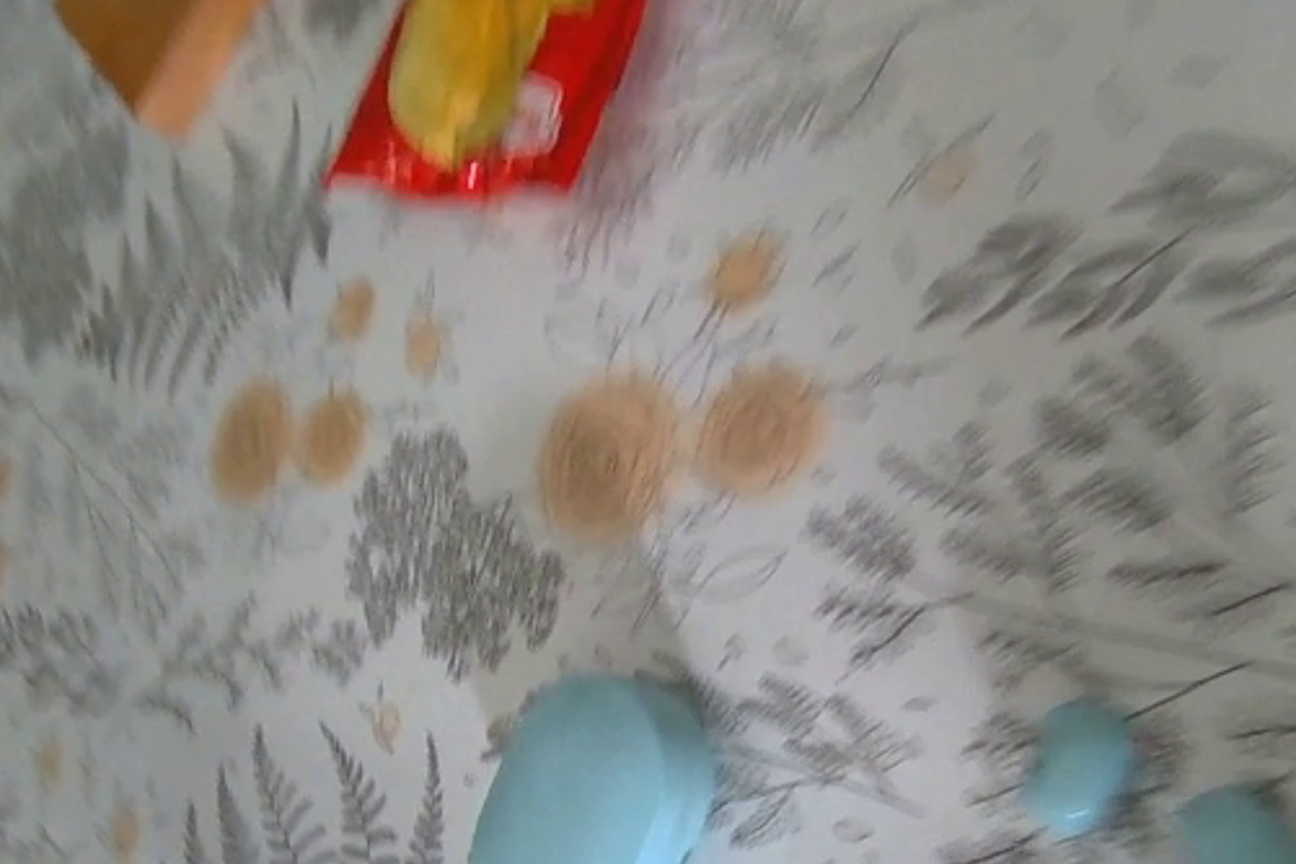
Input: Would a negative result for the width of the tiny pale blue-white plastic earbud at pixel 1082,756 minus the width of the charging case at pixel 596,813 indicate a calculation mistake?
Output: no
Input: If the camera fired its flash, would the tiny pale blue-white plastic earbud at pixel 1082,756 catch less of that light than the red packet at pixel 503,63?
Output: no
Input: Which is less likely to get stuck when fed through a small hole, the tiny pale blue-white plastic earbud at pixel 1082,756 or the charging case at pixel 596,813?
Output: the tiny pale blue-white plastic earbud
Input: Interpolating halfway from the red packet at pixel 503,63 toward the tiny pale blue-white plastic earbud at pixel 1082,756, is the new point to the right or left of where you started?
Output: right
